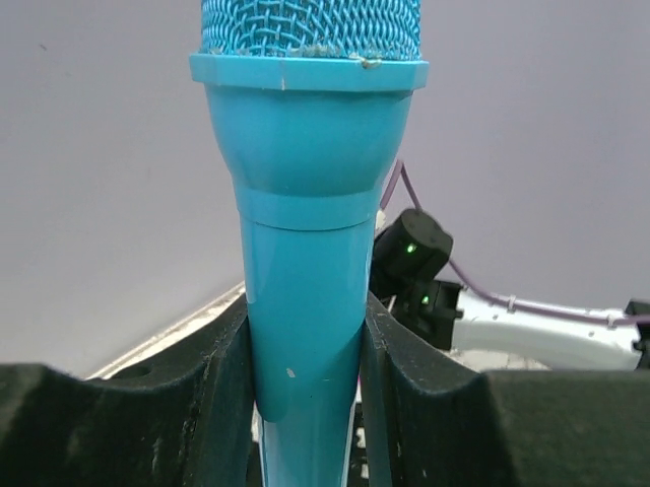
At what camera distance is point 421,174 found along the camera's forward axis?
0.884 metres

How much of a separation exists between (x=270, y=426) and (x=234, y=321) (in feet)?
0.133

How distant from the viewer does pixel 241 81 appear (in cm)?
7.0

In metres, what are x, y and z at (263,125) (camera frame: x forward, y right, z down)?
(0.074, -0.012, -0.023)

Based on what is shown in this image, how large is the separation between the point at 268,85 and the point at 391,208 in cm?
91.4

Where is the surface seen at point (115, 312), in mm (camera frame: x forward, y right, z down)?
(611, -329, 100)

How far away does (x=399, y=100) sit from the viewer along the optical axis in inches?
3.08

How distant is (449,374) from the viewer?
72 millimetres

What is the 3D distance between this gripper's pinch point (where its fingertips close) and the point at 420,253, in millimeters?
286

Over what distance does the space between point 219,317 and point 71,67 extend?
0.395 m

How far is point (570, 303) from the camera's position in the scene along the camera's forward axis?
2.635ft

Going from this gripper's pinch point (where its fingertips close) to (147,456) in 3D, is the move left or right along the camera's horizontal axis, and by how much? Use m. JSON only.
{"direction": "left", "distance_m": 0.020}

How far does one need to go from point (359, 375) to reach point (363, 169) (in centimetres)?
7.1

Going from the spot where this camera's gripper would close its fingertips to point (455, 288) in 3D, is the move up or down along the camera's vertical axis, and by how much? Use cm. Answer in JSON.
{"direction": "down", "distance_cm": 2.9}

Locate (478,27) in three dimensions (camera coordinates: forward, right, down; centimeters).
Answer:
(69.3, 26.6, -38.8)

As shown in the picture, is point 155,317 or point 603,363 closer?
point 603,363

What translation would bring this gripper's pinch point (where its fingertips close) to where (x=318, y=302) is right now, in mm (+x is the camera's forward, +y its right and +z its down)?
(-53, 4, -6)

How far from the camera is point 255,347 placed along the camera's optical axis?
0.112m

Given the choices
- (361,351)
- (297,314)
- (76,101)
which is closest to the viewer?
(297,314)

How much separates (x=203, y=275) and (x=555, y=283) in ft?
2.296

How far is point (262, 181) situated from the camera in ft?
0.270

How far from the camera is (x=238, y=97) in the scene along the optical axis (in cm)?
7.3

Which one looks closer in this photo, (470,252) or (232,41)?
(232,41)

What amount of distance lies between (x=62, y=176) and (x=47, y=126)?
59 millimetres

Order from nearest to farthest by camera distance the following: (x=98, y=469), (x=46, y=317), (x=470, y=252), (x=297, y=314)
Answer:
(x=98, y=469) → (x=297, y=314) → (x=46, y=317) → (x=470, y=252)

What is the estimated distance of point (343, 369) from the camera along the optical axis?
11.1 centimetres

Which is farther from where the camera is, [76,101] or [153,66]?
[153,66]
